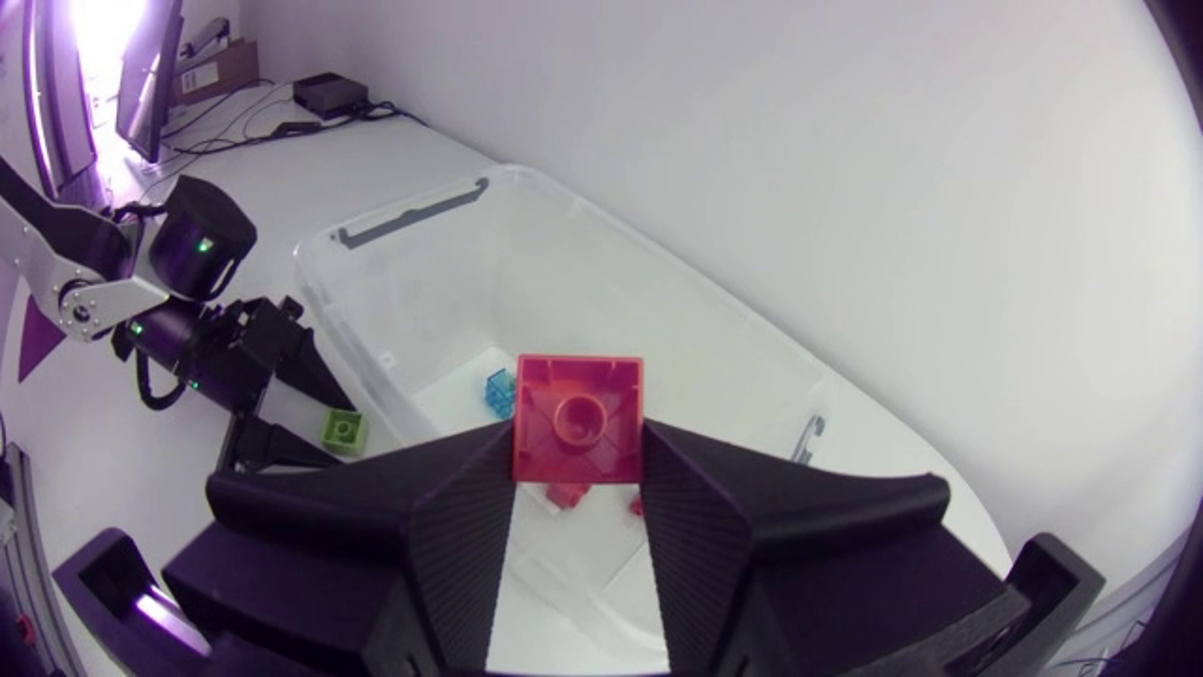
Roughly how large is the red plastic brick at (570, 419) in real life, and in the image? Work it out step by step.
True span ≈ 3.1 cm
Edges: (515, 419), (641, 419)
Span in pixels = 641 - 515 = 126 px
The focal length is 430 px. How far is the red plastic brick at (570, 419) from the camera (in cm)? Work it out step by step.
Distance from the camera = focal length * true span / span in pixels = 430 * 3.1 / 126 = 10.6 cm
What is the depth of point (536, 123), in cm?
61.7
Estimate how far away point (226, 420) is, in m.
0.278
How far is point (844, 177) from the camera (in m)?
0.394
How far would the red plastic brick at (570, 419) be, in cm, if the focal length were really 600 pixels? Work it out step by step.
Distance from the camera = focal length * true span / span in pixels = 600 * 3.1 / 126 = 14.8 cm
